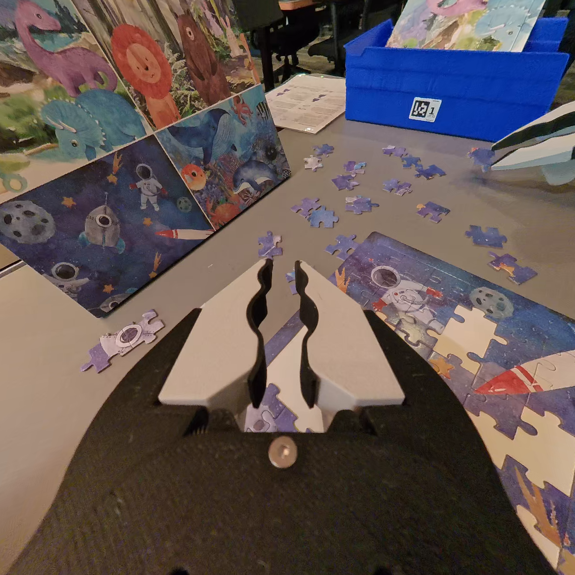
Question: the camera and the point at (283, 195) less than 30 inches apart? Write 1 for yes and 0 for no.
Answer: 1

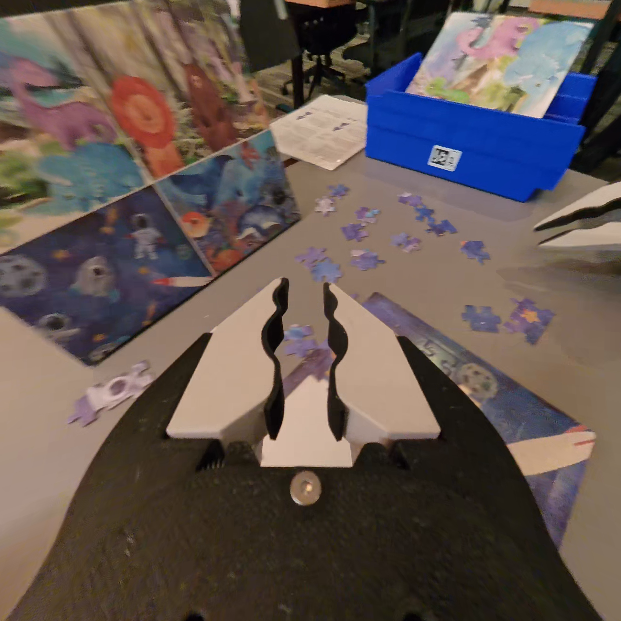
Question: the camera and the point at (613, 460) less than 4.7 inches apart? Write 1 for yes and 0 for no.
Answer: 0

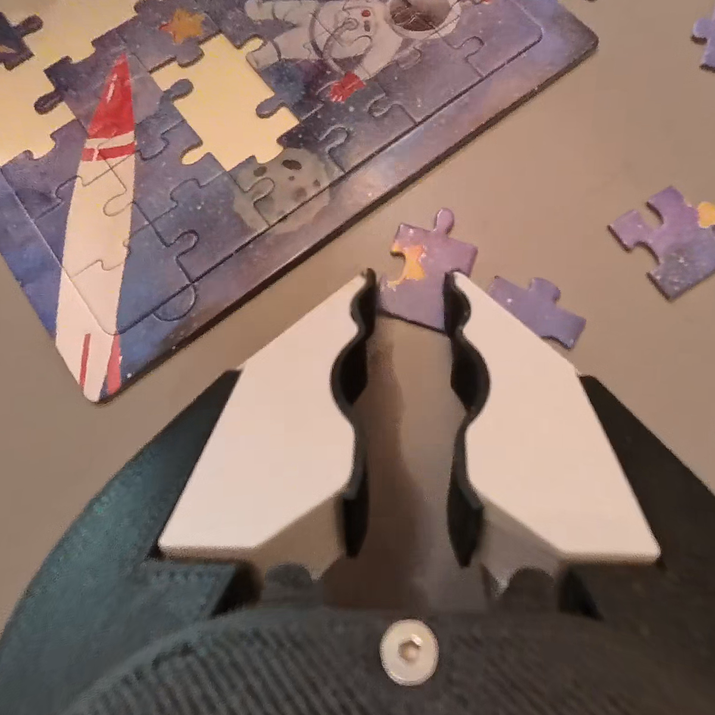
Question: the camera and the point at (371, 248) less than 5 inches apart? Write 1 for yes and 0 for no.
Answer: 0

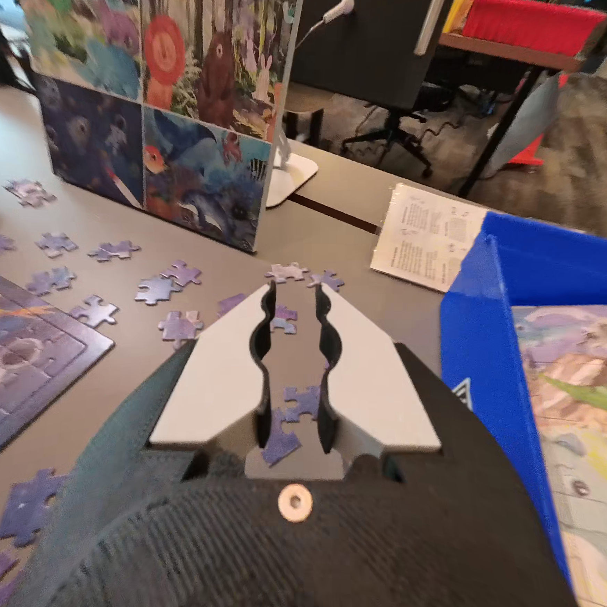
Question: the camera and the point at (581, 12) less than 75 inches apart? Write 1 for yes and 0 for no.
Answer: 1

